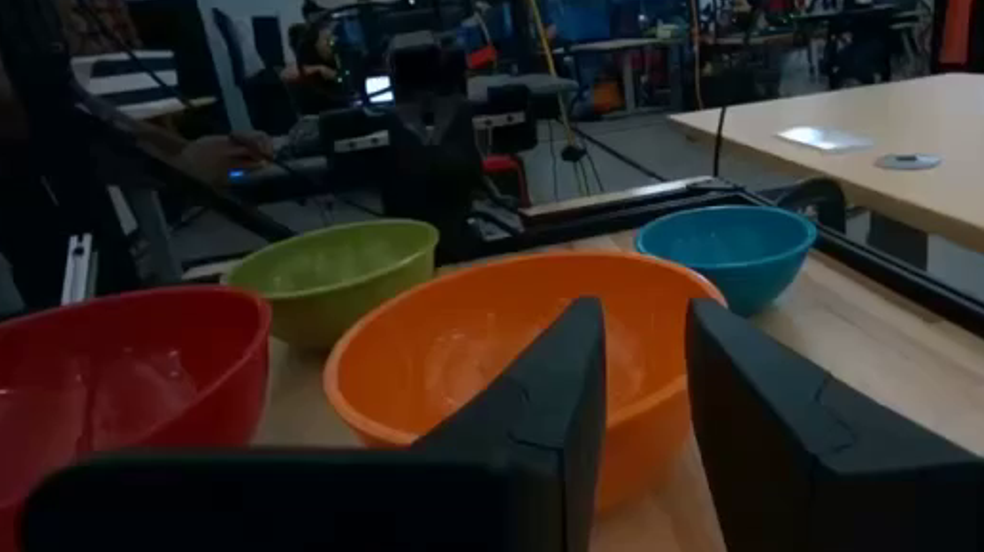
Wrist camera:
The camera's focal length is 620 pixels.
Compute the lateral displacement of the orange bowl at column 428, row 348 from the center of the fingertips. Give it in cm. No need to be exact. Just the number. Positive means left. 11
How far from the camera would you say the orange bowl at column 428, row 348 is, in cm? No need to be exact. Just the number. 41
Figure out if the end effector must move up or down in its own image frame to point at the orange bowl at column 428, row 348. down
